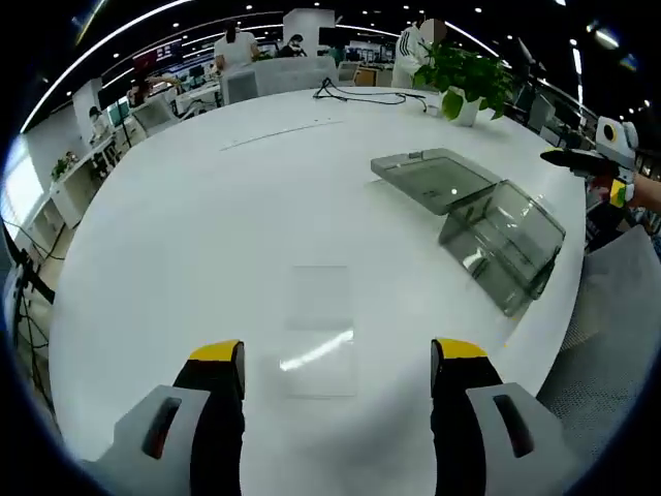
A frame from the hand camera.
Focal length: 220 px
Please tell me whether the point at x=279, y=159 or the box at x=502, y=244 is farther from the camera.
point at x=279, y=159
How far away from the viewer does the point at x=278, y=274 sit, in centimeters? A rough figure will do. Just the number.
18
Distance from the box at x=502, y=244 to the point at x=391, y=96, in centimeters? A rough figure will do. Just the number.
86
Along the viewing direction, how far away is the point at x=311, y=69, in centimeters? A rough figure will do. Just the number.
86
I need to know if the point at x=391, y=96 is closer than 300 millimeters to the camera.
no
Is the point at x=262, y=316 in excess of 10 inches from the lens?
no
